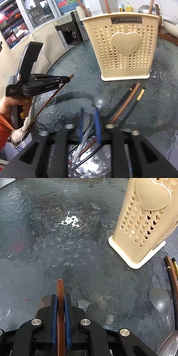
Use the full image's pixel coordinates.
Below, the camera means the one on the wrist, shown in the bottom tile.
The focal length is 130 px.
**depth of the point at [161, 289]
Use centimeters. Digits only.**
16.8

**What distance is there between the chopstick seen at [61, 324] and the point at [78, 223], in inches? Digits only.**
6.2

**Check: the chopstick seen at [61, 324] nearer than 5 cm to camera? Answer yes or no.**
No.

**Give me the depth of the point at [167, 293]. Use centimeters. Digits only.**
16.7

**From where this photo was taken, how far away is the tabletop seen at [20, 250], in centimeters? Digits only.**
15.1

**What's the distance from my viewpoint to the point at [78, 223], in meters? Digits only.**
0.202

